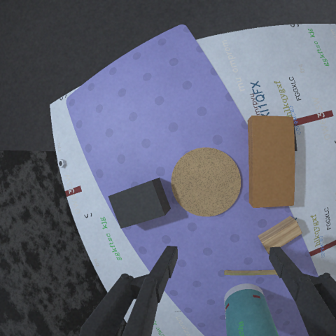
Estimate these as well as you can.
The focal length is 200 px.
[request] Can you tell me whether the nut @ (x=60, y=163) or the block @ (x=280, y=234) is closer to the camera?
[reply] block
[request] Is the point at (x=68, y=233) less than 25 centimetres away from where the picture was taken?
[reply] No
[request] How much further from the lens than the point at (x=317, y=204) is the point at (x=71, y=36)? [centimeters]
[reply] 116.8
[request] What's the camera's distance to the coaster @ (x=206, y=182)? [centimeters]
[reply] 25.7
